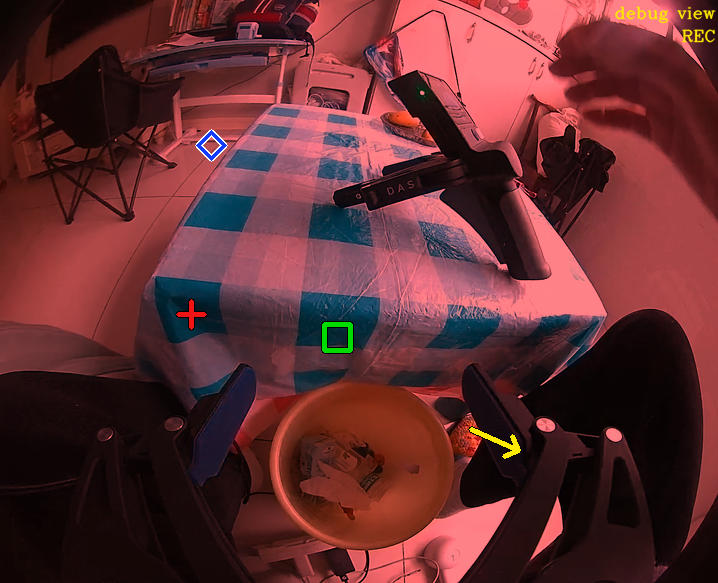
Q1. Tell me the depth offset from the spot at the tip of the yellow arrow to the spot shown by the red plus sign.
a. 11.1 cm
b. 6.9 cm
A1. a

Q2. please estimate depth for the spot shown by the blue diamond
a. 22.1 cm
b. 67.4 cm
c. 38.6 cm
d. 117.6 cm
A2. d

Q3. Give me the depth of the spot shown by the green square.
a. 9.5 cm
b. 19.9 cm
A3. b

